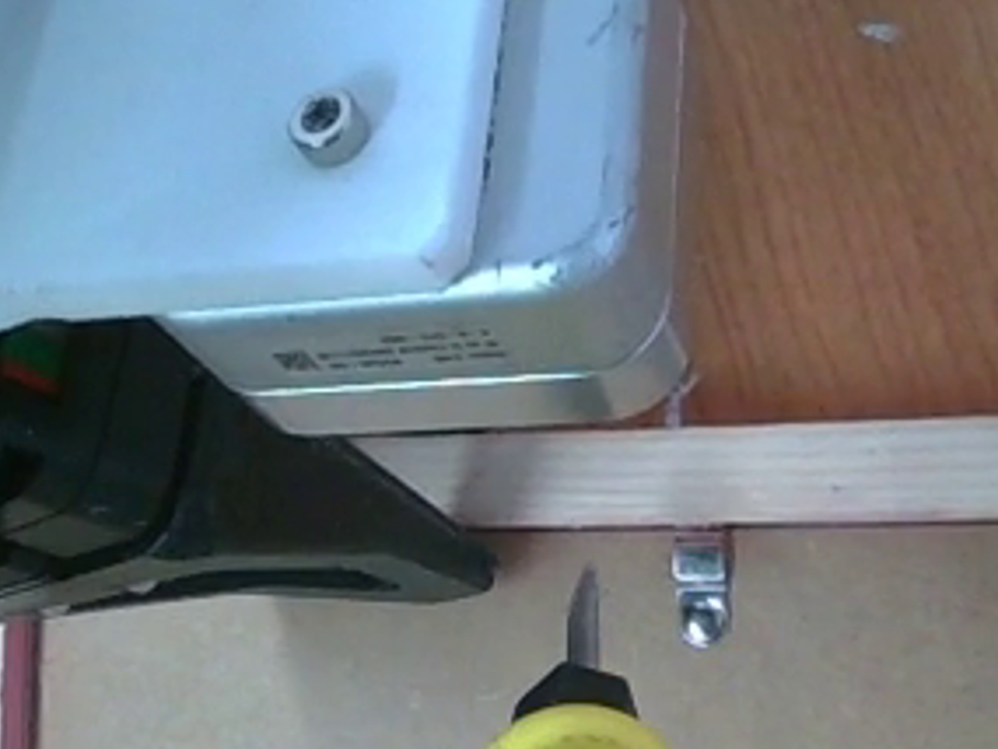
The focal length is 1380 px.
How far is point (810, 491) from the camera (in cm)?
20.7
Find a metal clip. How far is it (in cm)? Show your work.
Location: (705, 551)
Opposite edges: (702, 533), (702, 649)
Apparent size = 649 - 533 = 116 px
Physical size ≈ 1.8 cm
Depth = focal length × physical size / apparent size = 1380 × 1.8 / 116 = 21.4 cm
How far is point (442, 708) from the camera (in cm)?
22.1
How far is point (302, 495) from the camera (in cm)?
16.1
